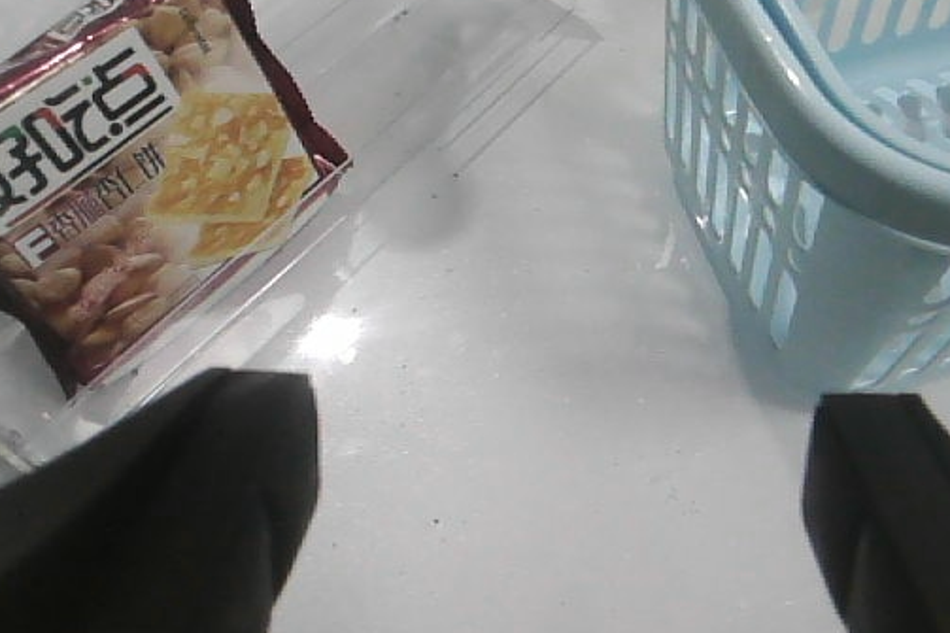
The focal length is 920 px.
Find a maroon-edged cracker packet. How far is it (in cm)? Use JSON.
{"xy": [131, 172], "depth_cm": 34.3}
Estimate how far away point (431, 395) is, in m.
0.383
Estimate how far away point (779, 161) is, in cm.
31.0
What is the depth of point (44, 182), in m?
0.320
